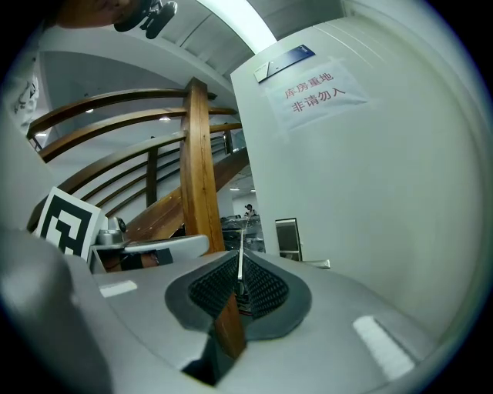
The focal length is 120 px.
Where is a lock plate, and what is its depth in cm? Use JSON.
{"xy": [287, 238], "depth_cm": 34.8}
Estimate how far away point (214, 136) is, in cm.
277.7
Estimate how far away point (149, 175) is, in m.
1.502
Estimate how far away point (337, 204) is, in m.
0.271
